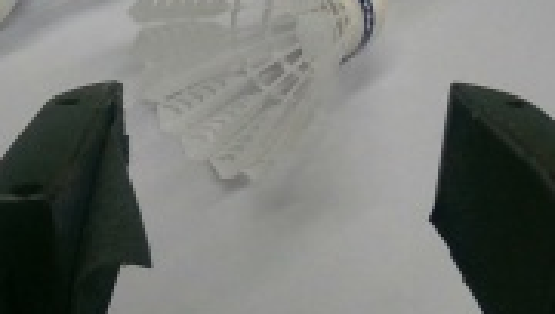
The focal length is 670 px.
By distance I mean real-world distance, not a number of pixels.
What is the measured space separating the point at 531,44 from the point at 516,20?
13 mm

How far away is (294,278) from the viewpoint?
0.183 meters

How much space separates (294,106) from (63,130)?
12.0 centimetres

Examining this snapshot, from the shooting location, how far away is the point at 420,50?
9.39 inches

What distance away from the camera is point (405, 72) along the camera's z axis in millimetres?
231

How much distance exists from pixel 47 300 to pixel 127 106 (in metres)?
0.131

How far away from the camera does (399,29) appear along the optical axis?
242 millimetres

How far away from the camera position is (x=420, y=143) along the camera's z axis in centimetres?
21.6

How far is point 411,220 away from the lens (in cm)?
20.0

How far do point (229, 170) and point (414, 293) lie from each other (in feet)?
0.207

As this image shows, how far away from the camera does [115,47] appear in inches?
8.52

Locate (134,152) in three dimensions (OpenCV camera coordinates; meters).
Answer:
(-0.042, -0.001, 0.197)

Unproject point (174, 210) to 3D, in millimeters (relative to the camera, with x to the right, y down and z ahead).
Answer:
(-29, 15, 188)

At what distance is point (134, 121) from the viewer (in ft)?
0.665

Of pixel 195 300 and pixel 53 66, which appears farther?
pixel 53 66

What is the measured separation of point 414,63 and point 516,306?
15.2 cm

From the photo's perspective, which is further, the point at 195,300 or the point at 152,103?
the point at 152,103

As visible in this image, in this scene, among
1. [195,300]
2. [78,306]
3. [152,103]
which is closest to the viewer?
[78,306]

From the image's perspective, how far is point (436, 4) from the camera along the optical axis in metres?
0.252

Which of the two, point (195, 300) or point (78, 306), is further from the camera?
point (195, 300)

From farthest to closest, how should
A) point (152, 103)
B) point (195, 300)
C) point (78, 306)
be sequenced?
point (152, 103), point (195, 300), point (78, 306)

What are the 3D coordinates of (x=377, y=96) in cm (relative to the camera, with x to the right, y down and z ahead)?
(3.3, -2.0, 22.3)

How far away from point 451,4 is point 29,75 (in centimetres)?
15.3
